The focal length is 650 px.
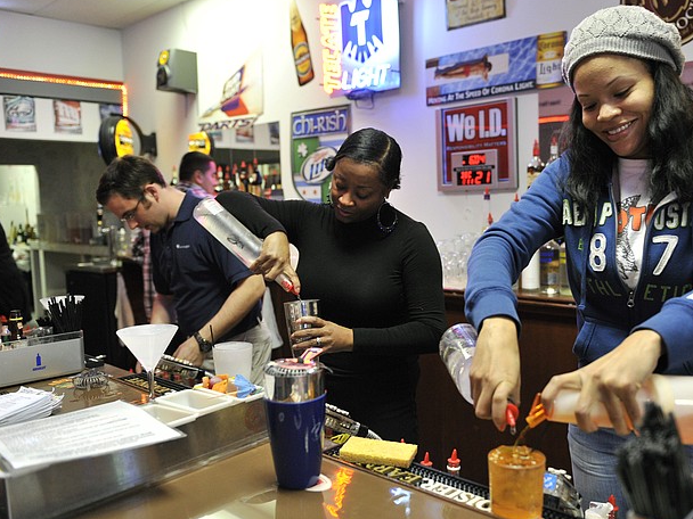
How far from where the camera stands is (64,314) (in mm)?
2303

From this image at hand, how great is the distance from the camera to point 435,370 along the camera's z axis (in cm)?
351

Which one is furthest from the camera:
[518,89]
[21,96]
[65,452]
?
[21,96]

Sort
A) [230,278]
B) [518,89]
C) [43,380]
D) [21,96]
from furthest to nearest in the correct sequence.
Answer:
[21,96]
[518,89]
[230,278]
[43,380]

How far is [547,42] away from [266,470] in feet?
10.0

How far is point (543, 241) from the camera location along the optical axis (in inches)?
61.0

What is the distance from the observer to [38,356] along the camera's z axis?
7.16 feet

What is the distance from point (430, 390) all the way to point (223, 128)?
3.51m

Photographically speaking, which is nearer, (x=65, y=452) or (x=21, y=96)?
(x=65, y=452)

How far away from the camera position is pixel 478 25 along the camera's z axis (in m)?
3.96

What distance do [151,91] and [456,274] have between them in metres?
4.56

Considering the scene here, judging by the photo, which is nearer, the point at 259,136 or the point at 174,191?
the point at 174,191

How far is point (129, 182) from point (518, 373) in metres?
2.38

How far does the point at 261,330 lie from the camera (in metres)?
3.11

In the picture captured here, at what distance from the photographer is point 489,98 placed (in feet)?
12.8

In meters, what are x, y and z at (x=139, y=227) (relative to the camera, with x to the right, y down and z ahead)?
(-0.98, -0.15, 3.16)

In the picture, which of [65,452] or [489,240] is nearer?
[65,452]

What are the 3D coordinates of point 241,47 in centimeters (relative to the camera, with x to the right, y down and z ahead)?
(-92, -186, 577)

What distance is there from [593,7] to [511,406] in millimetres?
3018

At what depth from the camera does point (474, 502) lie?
119 centimetres

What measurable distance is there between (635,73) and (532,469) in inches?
33.9

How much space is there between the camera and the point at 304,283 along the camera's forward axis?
229 cm

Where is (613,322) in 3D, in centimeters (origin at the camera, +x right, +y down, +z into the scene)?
(62, 15, 146)
